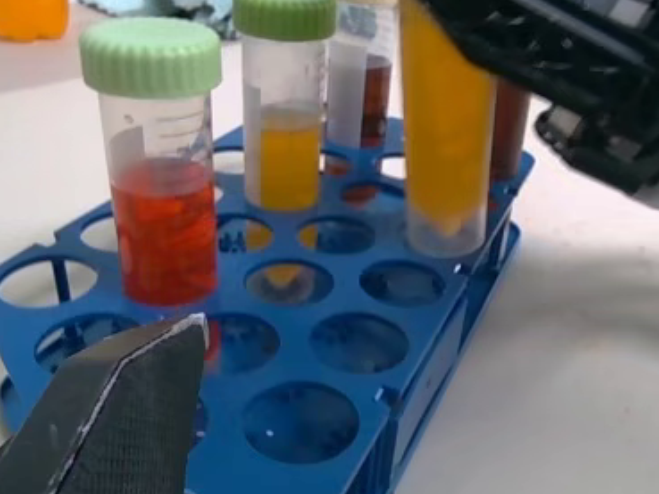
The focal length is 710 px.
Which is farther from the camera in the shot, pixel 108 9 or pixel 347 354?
pixel 108 9

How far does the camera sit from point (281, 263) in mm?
236

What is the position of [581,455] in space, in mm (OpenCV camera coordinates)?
(81, 67, 218)

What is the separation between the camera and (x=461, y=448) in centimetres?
22.0

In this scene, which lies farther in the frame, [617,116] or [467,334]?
[467,334]

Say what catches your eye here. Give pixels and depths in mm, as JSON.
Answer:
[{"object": "green-capped yellow tube", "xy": [443, 63], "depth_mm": 206}]

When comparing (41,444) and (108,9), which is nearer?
(41,444)

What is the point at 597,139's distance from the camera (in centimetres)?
21.7

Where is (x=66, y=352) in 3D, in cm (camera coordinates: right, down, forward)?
(-7.2, 2.9, 19.9)

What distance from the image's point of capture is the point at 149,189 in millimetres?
191

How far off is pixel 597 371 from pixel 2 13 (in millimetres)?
526

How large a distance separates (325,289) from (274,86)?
71mm

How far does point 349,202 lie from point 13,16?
41.9cm

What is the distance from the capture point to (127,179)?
7.48 inches

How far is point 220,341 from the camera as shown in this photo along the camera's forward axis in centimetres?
20.6

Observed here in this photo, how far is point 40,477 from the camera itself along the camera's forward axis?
2.43 inches

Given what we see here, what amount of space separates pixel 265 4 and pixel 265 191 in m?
0.067

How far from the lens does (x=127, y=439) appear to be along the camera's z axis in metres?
0.074
